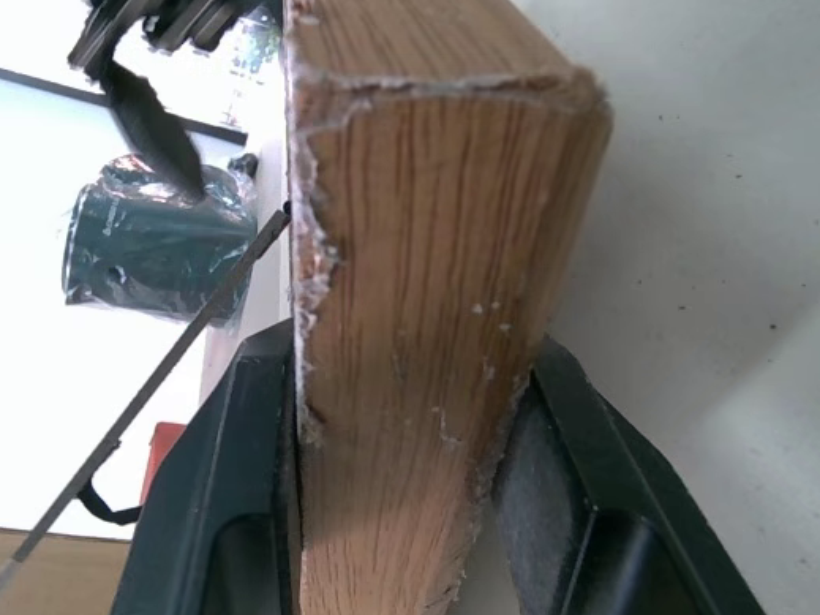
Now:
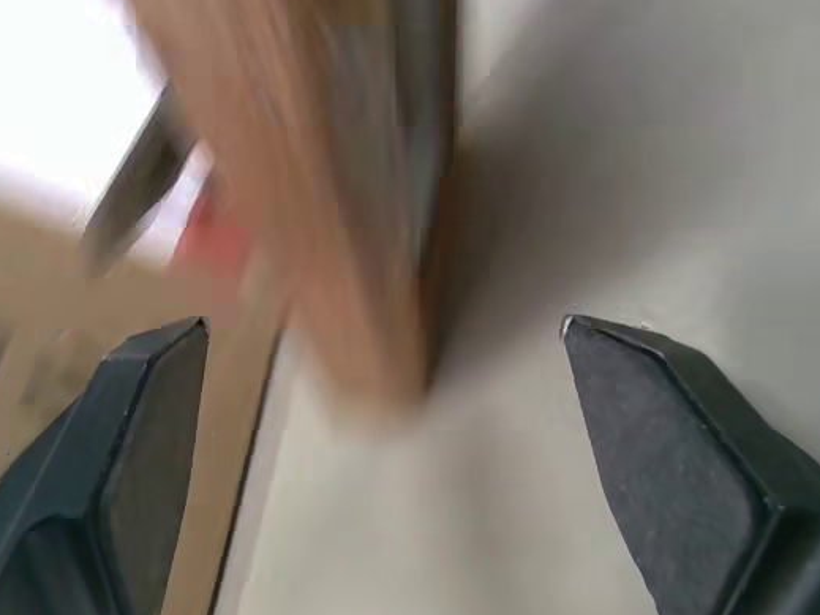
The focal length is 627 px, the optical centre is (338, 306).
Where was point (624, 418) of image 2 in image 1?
on the gripper
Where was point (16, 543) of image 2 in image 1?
on the gripper
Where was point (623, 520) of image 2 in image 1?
on the gripper
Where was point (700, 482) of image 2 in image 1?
on the gripper
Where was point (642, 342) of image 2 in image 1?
on the gripper
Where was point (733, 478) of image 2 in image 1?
on the gripper
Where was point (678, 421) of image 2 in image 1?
on the gripper
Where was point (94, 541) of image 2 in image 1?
on the gripper
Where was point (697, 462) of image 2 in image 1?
on the gripper
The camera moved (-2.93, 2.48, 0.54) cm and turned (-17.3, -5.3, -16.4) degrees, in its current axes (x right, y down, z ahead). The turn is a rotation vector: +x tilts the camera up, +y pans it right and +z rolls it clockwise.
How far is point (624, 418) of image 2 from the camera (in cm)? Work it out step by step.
In image 1: it moves with the camera, so can't triangulate
Depth ≈ 8.6 cm
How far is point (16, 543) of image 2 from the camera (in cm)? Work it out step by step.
In image 1: it moves with the camera, so can't triangulate
Depth ≈ 5.7 cm
